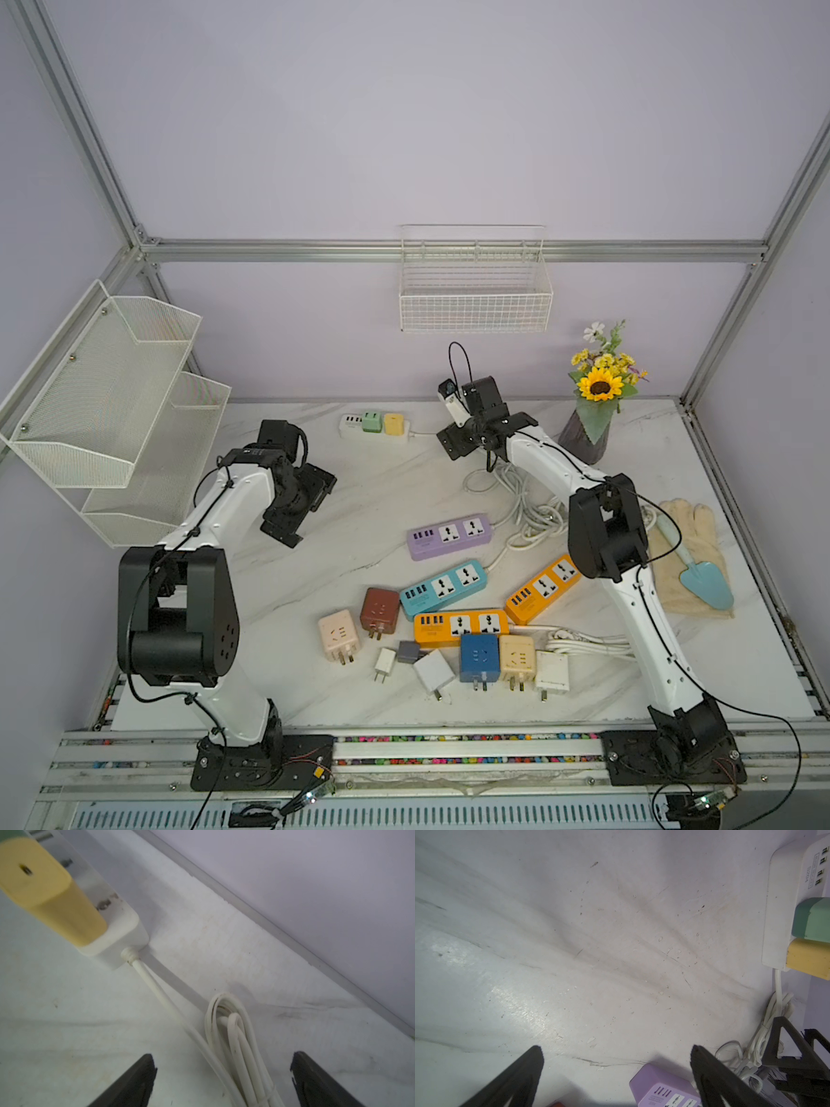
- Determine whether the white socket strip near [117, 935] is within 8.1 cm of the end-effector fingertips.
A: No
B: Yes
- A
